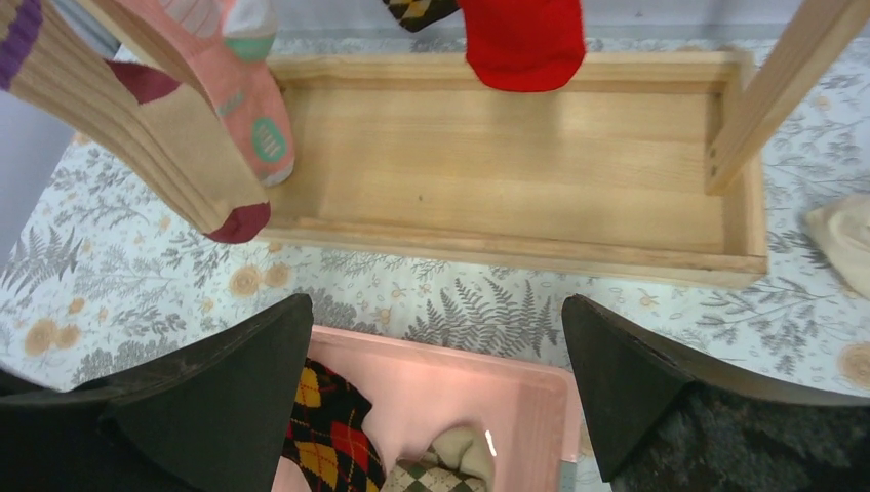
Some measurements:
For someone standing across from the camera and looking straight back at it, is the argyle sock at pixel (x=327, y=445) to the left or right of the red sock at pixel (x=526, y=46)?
right

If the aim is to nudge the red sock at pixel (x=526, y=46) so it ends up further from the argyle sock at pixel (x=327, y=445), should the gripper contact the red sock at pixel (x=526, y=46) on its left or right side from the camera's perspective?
left

